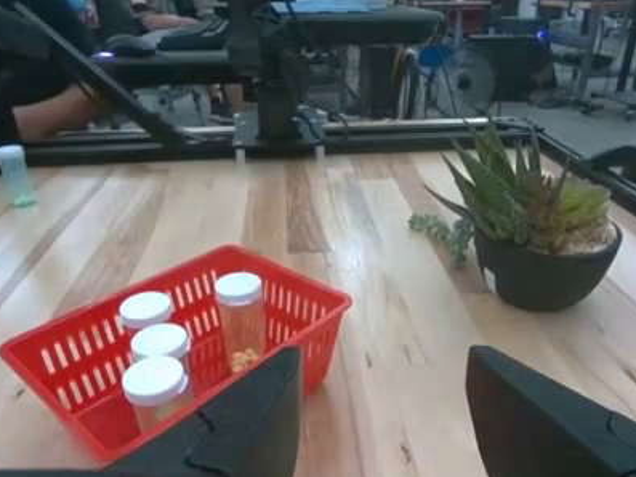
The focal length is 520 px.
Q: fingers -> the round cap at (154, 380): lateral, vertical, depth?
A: left by 8.9 centimetres, down by 6.5 centimetres and forward by 9.8 centimetres
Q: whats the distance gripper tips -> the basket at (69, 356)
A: 22.4 centimetres
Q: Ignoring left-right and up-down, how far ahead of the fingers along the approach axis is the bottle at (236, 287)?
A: 17.6 centimetres
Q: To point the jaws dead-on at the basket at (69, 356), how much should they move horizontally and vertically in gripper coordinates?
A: left by 15.1 centimetres and down by 8.0 centimetres
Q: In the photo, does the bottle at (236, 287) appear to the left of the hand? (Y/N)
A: Y
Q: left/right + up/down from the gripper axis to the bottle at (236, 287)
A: left by 6.7 centimetres and down by 5.3 centimetres
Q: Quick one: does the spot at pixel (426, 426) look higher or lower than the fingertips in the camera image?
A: lower
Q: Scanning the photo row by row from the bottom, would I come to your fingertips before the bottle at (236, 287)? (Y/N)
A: Y
